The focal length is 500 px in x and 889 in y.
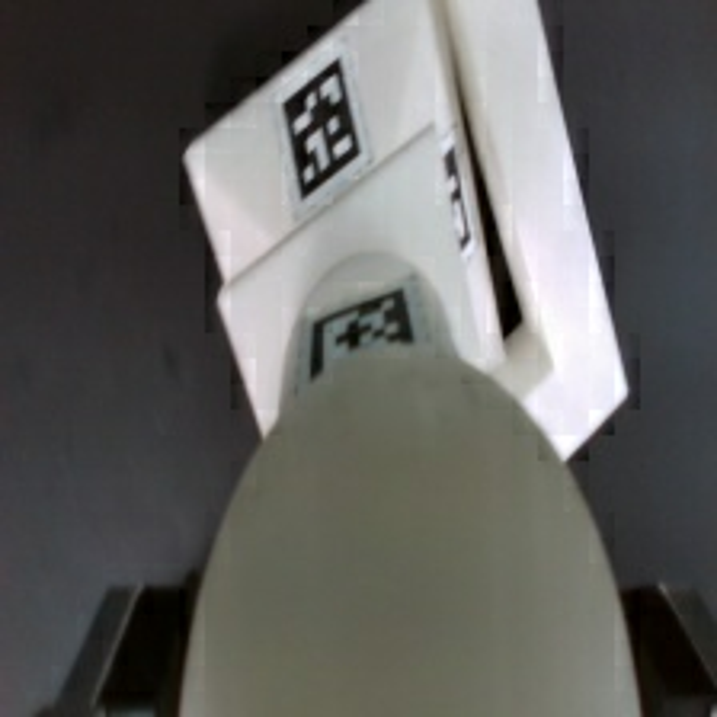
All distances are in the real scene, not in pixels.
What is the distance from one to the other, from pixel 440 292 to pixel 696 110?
124 mm

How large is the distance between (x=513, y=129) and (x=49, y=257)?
0.159m

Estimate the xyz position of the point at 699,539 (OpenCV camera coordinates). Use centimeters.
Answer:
(14.4, 4.5, 21.8)

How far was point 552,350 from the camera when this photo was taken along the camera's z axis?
6.51 inches

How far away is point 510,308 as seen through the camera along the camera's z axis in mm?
187

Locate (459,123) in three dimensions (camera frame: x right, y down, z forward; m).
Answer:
(0.031, -0.042, 0.165)

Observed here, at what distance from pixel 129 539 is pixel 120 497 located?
0.035 feet

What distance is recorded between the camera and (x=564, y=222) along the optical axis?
0.515 feet

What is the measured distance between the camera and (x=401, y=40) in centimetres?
15.6

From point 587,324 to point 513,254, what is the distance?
27 millimetres

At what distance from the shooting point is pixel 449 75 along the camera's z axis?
0.160 meters

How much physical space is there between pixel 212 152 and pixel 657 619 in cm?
13.8

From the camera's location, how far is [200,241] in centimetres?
18.1

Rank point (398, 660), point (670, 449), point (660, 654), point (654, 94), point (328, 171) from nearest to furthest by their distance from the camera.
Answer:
point (398, 660) < point (660, 654) < point (328, 171) < point (654, 94) < point (670, 449)

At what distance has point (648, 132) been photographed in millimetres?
183

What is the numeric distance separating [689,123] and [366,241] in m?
0.136

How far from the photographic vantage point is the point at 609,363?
0.168m

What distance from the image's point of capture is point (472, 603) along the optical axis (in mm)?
62

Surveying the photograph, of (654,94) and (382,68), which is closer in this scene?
(382,68)

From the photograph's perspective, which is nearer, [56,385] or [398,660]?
[398,660]

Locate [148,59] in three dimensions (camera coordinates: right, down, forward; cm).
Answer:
(-7.1, -5.5, 16.8)

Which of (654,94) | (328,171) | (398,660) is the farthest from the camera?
(654,94)

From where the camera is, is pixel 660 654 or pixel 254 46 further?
pixel 254 46
